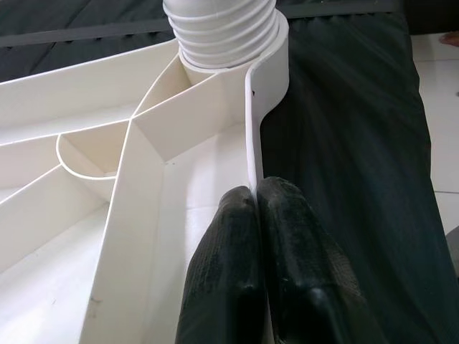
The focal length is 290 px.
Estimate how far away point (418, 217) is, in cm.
11.4
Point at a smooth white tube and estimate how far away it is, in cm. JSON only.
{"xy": [220, 34], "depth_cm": 13.3}
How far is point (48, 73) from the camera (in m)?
0.217
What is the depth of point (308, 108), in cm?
15.1
